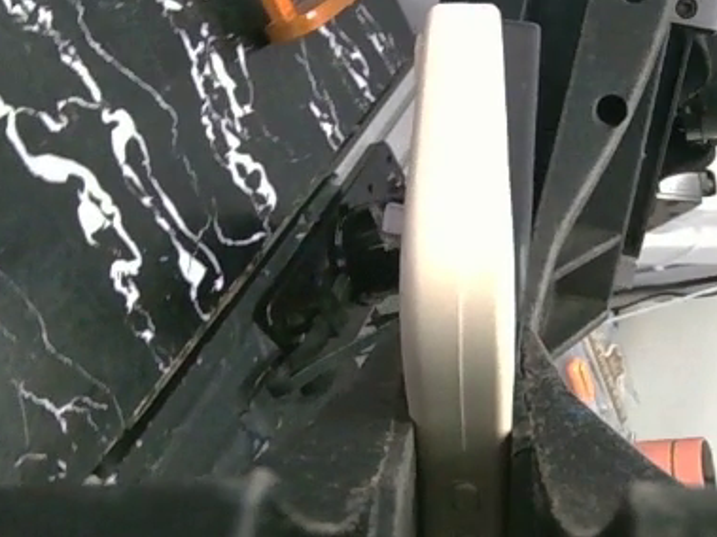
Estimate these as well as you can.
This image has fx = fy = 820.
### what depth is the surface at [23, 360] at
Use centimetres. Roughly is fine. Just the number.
35

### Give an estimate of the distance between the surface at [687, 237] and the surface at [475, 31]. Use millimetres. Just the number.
369

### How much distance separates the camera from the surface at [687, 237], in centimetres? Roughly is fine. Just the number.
45

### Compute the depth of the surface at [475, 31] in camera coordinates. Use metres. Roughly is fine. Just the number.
0.12

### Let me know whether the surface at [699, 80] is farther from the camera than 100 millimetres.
Yep

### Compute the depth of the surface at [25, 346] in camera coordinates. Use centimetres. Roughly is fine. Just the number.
35

